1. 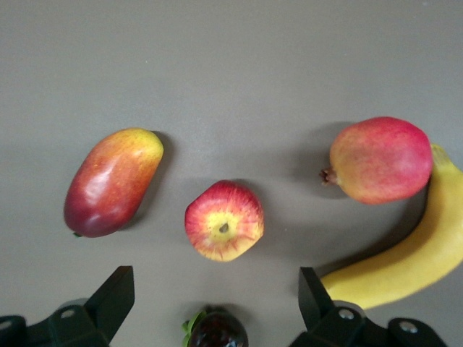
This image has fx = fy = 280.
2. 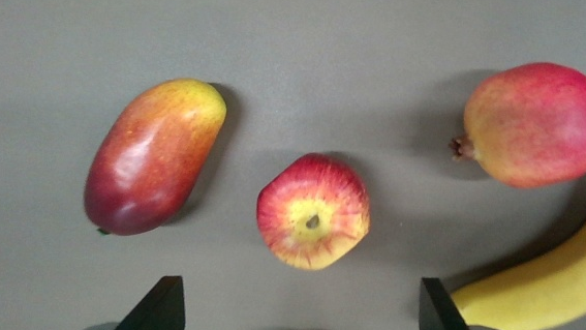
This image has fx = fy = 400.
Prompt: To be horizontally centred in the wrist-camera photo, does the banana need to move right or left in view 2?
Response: left

